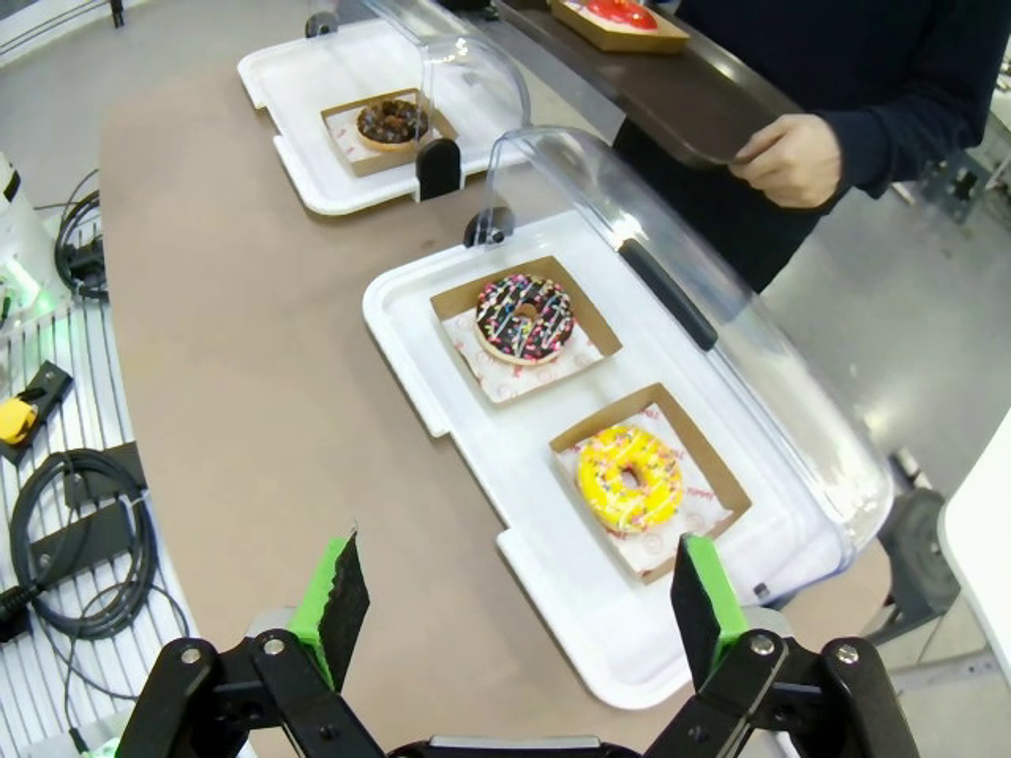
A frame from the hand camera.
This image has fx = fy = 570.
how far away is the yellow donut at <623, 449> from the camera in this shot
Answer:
approx. 467 mm
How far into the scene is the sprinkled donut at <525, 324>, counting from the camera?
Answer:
approx. 524 mm
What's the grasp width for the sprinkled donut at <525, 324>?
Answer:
approx. 91 mm
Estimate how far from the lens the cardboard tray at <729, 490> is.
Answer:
approx. 479 mm
